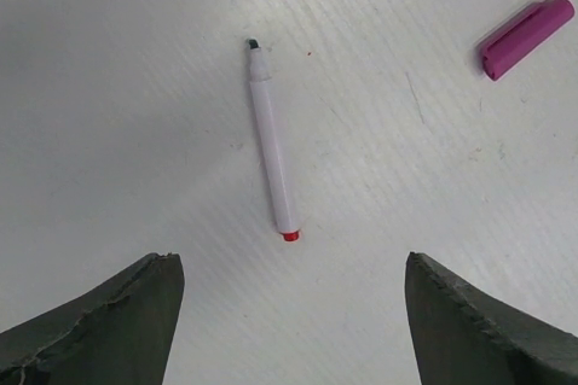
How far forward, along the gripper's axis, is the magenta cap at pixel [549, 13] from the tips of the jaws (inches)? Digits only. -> 4.4
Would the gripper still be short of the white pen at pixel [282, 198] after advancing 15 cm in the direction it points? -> No
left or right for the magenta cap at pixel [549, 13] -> right
